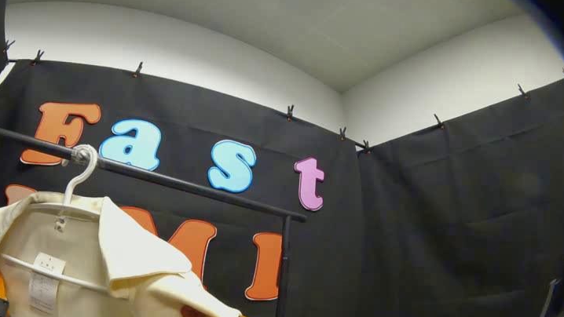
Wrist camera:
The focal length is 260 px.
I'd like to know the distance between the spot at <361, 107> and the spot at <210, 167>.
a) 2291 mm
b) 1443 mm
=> a
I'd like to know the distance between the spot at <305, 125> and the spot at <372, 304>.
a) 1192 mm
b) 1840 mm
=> a
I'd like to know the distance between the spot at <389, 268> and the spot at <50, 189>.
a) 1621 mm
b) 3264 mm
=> a
